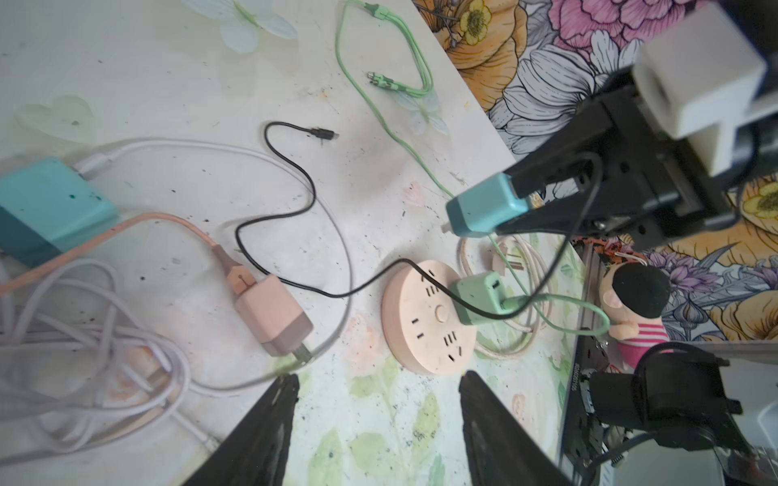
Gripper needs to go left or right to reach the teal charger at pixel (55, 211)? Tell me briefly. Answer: Left, no doubt.
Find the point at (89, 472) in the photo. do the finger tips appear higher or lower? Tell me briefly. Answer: In the photo, the finger tips appear higher than the point at (89, 472).
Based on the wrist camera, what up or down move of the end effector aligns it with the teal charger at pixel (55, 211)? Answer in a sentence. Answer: Moving 1.3 inches up aligns it.
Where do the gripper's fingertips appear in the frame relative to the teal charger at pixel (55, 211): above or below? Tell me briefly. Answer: In the frame, the gripper's fingertips are below the teal charger at pixel (55, 211).
